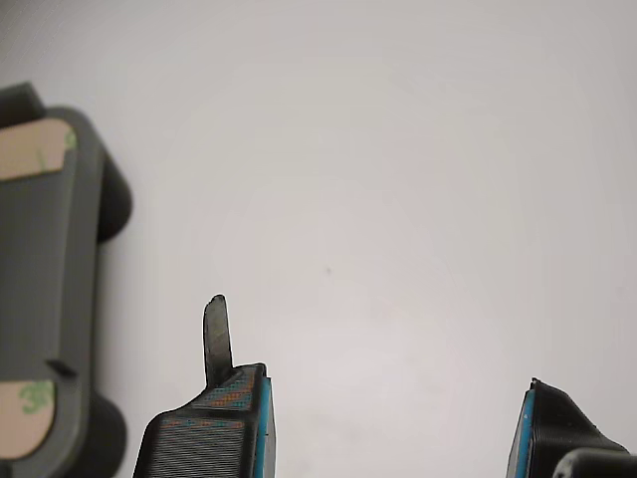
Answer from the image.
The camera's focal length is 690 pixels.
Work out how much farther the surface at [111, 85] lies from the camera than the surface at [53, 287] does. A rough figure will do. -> 5 inches
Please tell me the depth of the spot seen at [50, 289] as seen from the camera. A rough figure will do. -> 9 inches
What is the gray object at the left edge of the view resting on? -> It is resting on a plain white surface.
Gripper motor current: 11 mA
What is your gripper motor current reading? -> The gripper motor current reads 11 mA.
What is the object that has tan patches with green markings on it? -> It looks like a gray plastic part with rounded corners and tan adhesive pads stuck on it.
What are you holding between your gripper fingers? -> Nothing
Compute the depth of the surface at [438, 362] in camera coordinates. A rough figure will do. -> 11 inches
